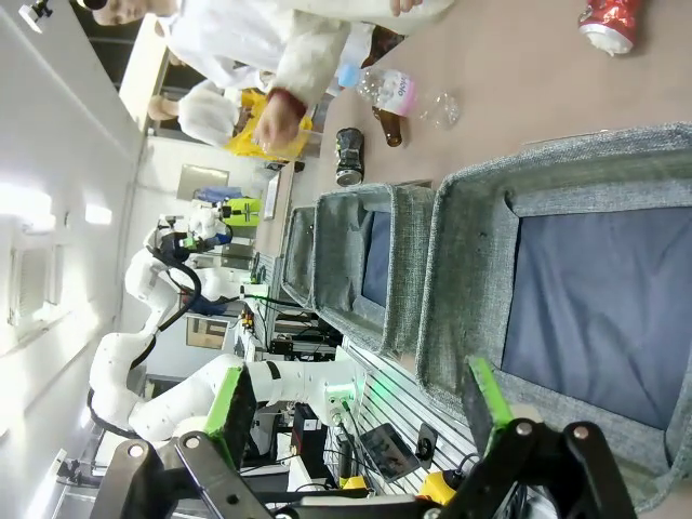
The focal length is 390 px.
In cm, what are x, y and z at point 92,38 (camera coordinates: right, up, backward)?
(-233.6, 211.1, -262.5)

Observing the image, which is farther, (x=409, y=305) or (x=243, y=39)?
(x=243, y=39)

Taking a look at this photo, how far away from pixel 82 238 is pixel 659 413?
4.492 meters

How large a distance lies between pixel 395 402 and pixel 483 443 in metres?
0.796

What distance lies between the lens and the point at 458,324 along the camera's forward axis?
0.406 m

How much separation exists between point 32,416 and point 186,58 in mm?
2977

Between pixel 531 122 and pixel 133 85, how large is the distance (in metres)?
5.049

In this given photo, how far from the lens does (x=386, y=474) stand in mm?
631

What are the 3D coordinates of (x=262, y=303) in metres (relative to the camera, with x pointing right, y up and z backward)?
(-0.549, -0.230, -2.514)

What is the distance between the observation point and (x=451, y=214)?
39.0 centimetres

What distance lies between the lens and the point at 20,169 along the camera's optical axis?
204.5 cm

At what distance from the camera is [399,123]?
0.681 meters

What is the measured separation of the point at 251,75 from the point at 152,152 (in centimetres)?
459.4

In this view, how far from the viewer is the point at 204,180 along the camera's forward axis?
17.353ft

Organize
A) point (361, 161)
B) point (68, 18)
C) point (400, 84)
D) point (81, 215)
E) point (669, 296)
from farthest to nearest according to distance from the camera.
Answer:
point (81, 215)
point (68, 18)
point (361, 161)
point (400, 84)
point (669, 296)

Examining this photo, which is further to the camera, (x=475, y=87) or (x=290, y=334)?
(x=290, y=334)

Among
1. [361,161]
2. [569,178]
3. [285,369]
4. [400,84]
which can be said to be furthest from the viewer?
[285,369]

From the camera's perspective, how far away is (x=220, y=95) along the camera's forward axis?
227.1cm

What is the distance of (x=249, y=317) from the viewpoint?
2965 mm

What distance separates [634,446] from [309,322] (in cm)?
257.0

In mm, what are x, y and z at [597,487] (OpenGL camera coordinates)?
(59, -52, -69)

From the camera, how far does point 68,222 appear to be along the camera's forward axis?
121.59 inches

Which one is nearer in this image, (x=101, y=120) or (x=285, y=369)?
(x=285, y=369)
